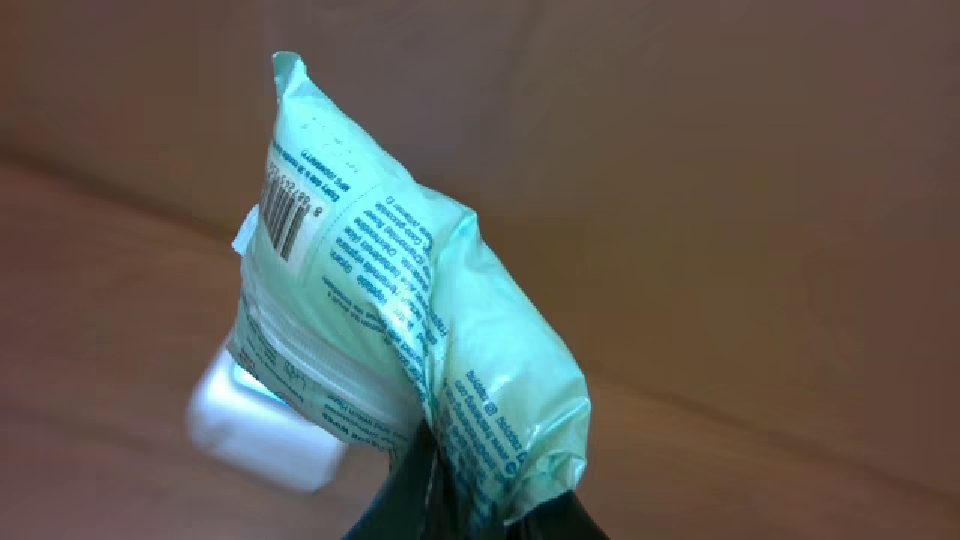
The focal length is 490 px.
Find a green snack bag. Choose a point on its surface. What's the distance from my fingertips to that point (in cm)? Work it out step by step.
Where the fingertips would meet: at (474, 446), depth ≈ 9.5 cm
Green snack bag: at (392, 332), depth ≈ 8.8 cm
Ahead = object depth − fingertip depth = 8.8 − 9.5 = -0.7 cm
Right of the fingertips ≈ -1.5 cm
Down from the fingertips ≈ -2.3 cm
Straight-line distance = √(ahead² + right² + down²) = √((-0.7)² + (-1.5)² + (-2.3)²) = 2.8 cm
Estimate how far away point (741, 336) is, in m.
0.403
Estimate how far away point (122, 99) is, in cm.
35.4
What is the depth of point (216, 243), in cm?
40.4
